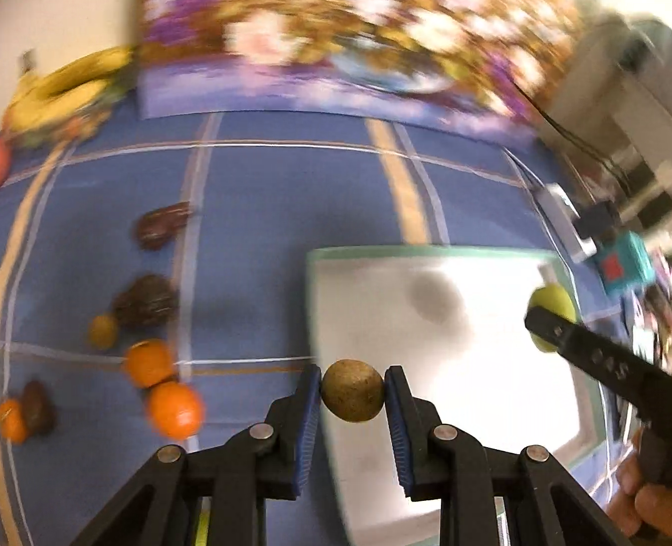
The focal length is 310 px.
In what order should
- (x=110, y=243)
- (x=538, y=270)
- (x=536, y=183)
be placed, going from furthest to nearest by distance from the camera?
1. (x=536, y=183)
2. (x=538, y=270)
3. (x=110, y=243)

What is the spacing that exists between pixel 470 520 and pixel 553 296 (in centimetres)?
18.1

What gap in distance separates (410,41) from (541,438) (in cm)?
46.4

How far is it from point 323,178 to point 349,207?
0.043 m

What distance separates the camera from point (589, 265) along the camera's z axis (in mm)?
357

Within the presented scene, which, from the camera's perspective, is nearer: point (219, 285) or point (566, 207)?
point (219, 285)

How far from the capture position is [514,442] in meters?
0.214

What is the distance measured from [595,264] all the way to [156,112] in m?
0.666

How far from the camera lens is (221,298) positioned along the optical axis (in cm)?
22.6

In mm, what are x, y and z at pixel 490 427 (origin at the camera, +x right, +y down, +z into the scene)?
(133, 133, 217)

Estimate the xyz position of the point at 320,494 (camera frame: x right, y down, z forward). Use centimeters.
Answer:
(-1.2, 15.4, 17.5)

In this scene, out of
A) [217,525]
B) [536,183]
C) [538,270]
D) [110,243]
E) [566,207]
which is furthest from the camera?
[536,183]

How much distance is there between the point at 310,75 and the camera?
0.313 meters

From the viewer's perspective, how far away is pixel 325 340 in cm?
22.7

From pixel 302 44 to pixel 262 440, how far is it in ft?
1.222

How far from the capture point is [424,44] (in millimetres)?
293

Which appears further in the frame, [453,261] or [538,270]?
[538,270]

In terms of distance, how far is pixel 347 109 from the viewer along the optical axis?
1.172ft

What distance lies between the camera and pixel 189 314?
0.705ft

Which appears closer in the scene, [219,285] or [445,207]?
[219,285]

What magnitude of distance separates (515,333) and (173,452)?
11.97 inches

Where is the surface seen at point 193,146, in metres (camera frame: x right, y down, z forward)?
(-0.155, -0.138, 0.289)

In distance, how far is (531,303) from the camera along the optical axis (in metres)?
0.181
